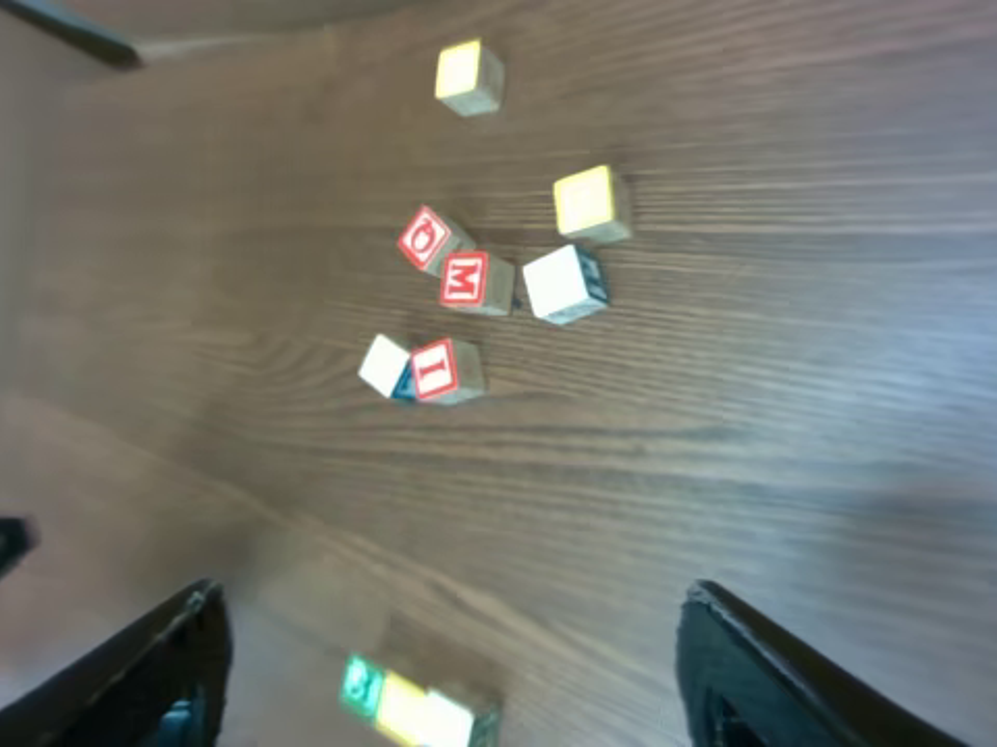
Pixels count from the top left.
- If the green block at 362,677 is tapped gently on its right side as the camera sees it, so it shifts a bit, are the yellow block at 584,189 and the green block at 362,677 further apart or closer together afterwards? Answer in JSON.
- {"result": "further apart"}
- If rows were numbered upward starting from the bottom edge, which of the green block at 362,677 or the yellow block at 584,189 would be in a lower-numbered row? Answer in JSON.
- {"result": "the green block"}
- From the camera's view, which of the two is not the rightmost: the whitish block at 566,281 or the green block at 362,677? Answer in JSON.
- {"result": "the green block"}
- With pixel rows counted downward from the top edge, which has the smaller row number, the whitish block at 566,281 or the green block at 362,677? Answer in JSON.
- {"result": "the whitish block"}
